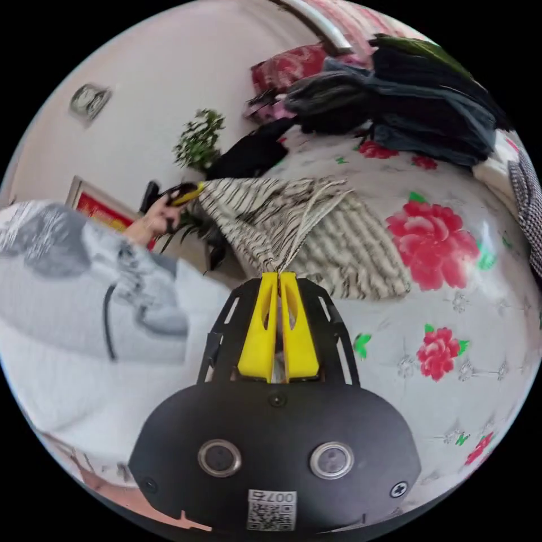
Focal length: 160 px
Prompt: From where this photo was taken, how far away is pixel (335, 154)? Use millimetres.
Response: 397 mm.

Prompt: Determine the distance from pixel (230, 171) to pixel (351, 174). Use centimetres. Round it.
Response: 45 cm.

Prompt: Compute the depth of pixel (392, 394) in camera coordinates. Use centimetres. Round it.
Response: 15 cm.

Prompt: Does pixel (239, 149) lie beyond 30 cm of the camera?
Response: Yep.

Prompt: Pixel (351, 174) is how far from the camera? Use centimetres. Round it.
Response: 33 cm.

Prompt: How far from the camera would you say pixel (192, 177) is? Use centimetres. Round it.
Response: 100 cm.

